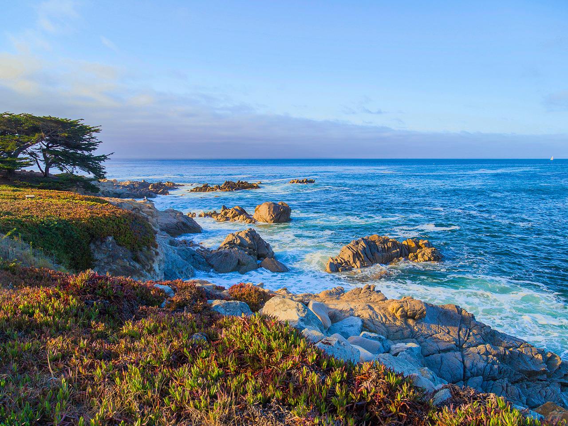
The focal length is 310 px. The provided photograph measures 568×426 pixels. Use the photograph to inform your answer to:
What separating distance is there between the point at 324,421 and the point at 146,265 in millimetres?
13742

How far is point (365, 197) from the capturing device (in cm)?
5625

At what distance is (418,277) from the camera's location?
64.7 ft

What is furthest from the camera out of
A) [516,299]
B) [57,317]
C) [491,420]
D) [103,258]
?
[516,299]

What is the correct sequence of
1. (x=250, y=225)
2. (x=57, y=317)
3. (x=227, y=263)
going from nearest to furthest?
(x=57, y=317)
(x=227, y=263)
(x=250, y=225)

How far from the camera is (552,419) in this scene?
203 inches

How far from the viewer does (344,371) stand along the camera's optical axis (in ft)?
13.4

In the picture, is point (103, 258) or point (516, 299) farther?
point (516, 299)

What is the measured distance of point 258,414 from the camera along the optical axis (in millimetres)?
3430

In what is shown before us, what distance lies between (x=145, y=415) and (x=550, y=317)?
1835 cm

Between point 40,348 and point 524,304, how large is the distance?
19.9 meters

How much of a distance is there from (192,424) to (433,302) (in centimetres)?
1561

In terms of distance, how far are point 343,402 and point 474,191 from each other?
70.9 metres

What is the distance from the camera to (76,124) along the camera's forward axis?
32062 mm

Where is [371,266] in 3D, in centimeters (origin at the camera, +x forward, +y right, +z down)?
(2169, 616, 381)

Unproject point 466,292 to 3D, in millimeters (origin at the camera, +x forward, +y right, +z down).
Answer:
(17391, 10347, 4488)

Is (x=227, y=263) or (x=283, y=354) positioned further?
(x=227, y=263)

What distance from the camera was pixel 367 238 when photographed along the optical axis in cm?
2367

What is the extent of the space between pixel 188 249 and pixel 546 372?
19.4 m

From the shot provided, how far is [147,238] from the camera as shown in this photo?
16.2 metres

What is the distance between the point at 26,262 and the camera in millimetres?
10211

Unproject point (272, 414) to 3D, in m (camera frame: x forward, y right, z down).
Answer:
(3.48, -0.13, 2.28)
